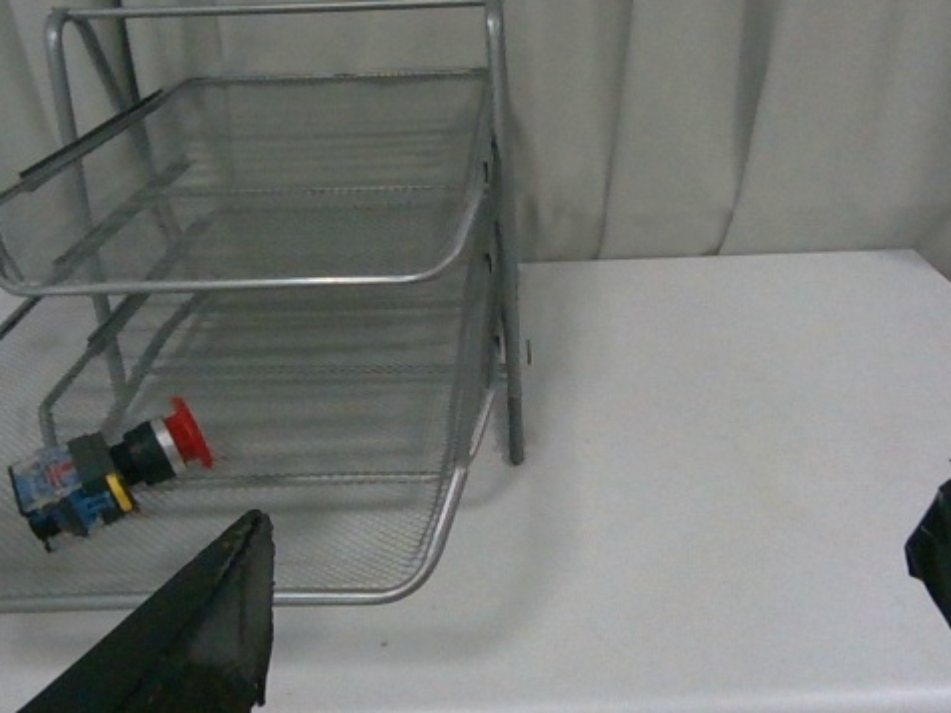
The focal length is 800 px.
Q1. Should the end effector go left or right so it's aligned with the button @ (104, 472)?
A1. left

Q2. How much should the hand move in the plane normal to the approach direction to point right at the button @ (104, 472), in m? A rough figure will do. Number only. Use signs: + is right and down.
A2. (-0.18, 0.15)

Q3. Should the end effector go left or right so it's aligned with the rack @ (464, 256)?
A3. left

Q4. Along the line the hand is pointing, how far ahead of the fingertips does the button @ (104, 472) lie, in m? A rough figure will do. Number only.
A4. 0.19

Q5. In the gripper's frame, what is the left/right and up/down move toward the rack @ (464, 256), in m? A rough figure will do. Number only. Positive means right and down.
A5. (-0.03, 0.09)

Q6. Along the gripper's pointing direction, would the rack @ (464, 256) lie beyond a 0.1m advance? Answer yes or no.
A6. Yes

